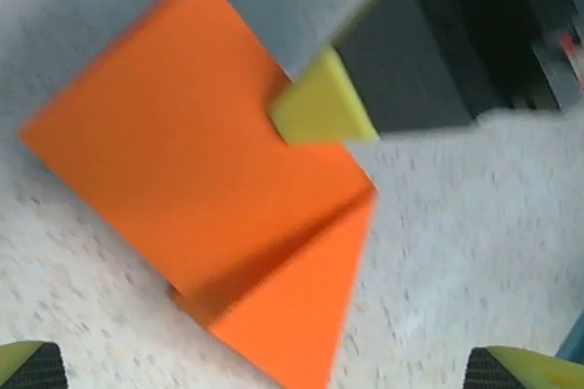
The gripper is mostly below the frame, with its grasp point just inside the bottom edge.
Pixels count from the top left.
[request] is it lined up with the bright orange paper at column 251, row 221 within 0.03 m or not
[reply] no
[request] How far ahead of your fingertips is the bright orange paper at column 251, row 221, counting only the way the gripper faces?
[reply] About 12.7 cm along the axis.
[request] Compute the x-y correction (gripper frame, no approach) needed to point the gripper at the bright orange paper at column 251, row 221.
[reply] It's 0.6 cm to the left and 5.6 cm down in the gripper's frame.
